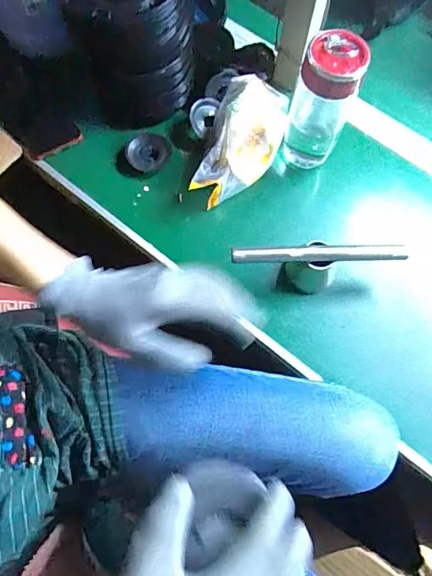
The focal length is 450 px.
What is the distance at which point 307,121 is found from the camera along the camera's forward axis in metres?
0.568

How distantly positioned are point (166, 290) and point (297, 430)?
0.574 ft

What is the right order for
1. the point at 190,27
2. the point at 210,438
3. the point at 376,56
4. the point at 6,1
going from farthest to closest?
the point at 376,56 > the point at 6,1 > the point at 190,27 > the point at 210,438

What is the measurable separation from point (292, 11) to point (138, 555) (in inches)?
24.77

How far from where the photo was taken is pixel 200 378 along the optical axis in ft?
1.471

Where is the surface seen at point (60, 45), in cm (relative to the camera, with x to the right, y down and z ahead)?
(-22.0, -34.3, 63.7)

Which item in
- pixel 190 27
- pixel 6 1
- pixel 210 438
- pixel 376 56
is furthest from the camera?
pixel 376 56

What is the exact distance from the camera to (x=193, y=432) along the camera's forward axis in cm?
42.4

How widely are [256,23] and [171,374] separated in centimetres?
61.5

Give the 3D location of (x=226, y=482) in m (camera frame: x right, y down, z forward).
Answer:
(0.008, 0.140, 0.329)

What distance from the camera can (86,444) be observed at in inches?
17.10

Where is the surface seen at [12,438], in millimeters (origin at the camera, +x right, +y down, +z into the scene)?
(-172, 126, 385)

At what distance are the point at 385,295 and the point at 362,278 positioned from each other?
0.122 feet

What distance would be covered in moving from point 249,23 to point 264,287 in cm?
48.2

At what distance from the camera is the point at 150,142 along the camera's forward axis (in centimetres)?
61.7

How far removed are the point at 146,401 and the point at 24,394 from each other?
110mm

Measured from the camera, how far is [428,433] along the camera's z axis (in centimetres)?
51.7

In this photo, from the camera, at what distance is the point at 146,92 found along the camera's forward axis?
2.026ft

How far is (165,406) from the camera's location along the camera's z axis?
43.7 centimetres

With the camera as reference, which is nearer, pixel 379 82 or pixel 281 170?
pixel 281 170

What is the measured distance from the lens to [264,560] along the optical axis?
0.290 meters

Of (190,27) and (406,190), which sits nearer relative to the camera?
(190,27)

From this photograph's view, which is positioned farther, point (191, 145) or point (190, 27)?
point (191, 145)
